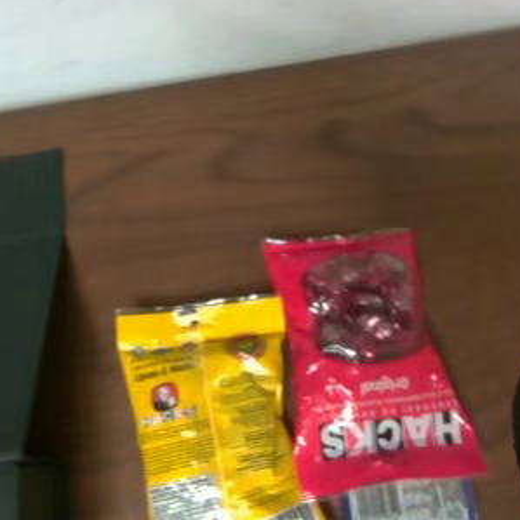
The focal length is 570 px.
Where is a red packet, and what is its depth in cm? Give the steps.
Pixel: (385, 430)
Opposite edges: (356, 236), (392, 480)
Size in pixels = sqrt((392 - 356)**2 + (480 - 236)**2) = 247 px
True size ~ 15.8 cm
Depth = focal length * true size / size in pixels = 570 * 15.8 / 247 = 36.5 cm
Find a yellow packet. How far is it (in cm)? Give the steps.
Pixel: (199, 348)
Opposite edges: (137, 430), (280, 403)
Size in pixels = sqrt((280 - 137)**2 + (430 - 403)**2) = 146 px
True size ~ 9.2 cm
Depth = focal length * true size / size in pixels = 570 * 9.2 / 146 = 35.9 cm
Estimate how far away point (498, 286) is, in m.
0.406
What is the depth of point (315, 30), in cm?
49.3
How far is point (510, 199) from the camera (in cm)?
43.3
